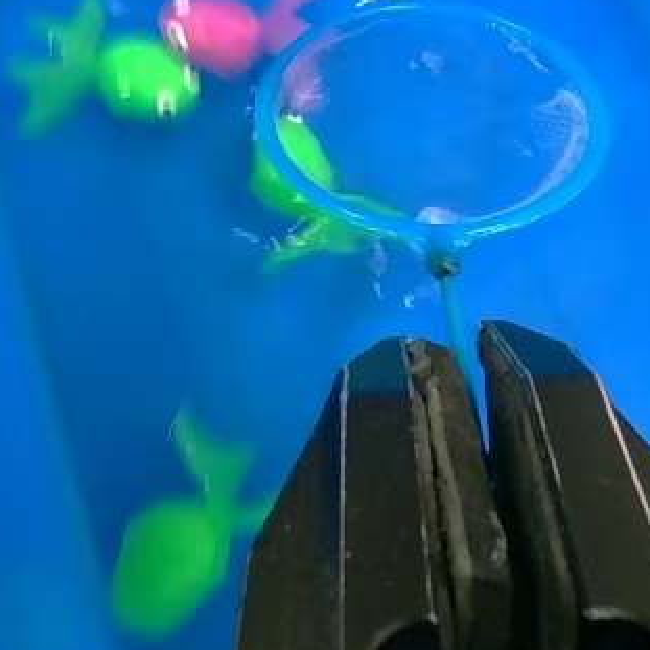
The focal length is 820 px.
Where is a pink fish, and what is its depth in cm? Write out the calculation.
Pixel: (222, 28)
Edge pixels: (168, 39), (304, 21)
Size in the image = √((304 - 168)² + (39 - 21)²) = 137 px
True size ≈ 3.3 cm
Distance from the camera = focal length · true size / size in the image = 820 · 3.3 / 137 = 19.8 cm
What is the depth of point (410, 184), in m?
0.171
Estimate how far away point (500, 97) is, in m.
0.175
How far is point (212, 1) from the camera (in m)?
0.189
